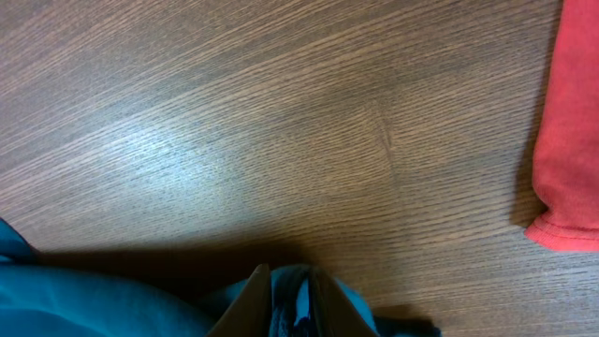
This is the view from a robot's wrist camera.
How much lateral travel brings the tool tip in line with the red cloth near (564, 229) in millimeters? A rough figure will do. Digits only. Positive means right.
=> +144
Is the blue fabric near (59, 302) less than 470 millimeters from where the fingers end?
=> Yep
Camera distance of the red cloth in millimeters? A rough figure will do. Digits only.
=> 162
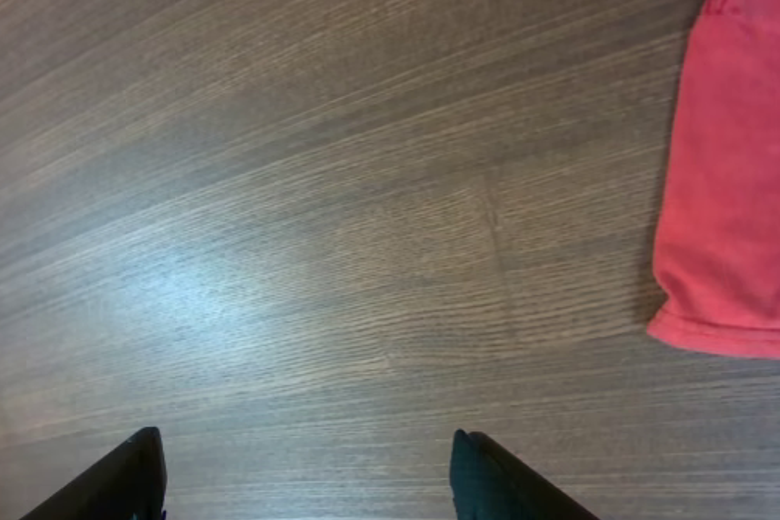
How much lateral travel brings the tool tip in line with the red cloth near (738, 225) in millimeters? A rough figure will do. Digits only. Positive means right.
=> +199
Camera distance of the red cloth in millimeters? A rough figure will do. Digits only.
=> 237
